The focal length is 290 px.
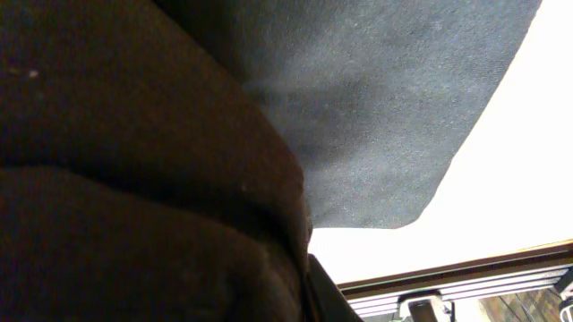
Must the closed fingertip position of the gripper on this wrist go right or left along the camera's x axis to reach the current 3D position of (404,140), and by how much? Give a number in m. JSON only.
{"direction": "right", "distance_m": 0.075}

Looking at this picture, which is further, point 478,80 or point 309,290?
point 478,80

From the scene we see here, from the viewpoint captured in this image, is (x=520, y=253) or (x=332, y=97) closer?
(x=332, y=97)

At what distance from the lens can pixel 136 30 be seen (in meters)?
0.107

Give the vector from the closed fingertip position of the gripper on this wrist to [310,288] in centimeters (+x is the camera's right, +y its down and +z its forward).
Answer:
(0.6, -0.4, -2.7)

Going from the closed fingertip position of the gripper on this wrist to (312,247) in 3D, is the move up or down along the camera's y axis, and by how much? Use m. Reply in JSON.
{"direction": "down", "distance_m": 0.046}

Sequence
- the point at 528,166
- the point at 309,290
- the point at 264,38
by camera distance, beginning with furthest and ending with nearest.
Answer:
the point at 528,166
the point at 264,38
the point at 309,290

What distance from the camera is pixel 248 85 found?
0.146 metres

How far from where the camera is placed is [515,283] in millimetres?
315

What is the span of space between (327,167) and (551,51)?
0.134 metres

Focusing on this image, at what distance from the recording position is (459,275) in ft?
1.026

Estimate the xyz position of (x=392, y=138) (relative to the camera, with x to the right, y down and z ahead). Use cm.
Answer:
(6.5, -1.5, 18.1)

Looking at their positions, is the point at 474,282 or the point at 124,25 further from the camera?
the point at 474,282

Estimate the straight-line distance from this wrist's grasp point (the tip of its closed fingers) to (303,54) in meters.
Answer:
0.095

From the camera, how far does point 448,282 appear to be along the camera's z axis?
309mm

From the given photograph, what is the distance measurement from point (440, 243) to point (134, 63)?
293 mm

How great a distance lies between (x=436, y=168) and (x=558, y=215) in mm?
152

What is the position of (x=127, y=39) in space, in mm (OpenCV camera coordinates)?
(-58, -44, 105)

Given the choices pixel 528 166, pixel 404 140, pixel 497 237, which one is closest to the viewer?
pixel 404 140

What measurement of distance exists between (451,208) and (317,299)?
222 mm

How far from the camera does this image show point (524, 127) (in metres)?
0.184

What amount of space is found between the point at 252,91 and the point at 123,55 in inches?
2.45

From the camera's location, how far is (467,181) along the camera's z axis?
0.715 ft

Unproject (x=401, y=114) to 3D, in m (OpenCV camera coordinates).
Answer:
(0.066, -0.027, 0.169)

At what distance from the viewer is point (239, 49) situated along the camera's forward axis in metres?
0.133

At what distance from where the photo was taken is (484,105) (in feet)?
0.560

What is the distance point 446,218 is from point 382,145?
0.119 m
